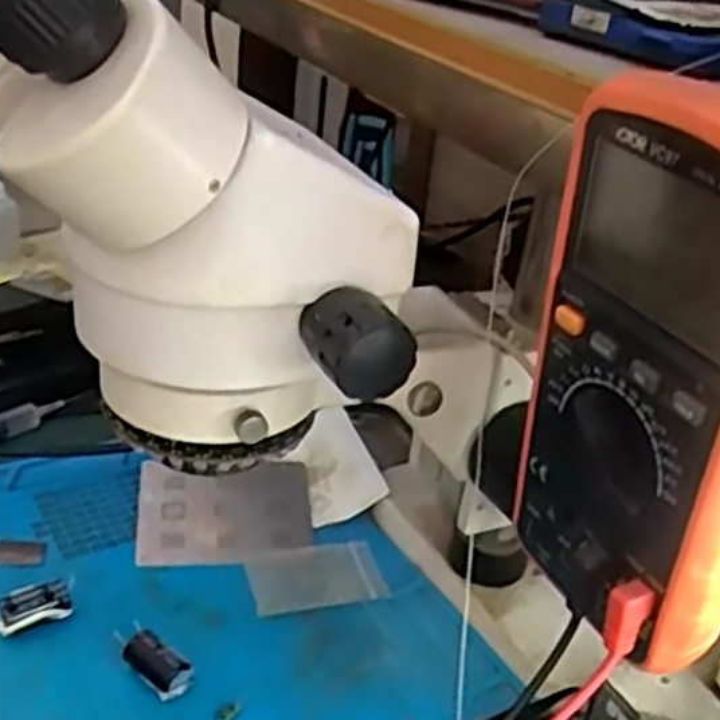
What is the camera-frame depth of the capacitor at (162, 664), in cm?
44.5
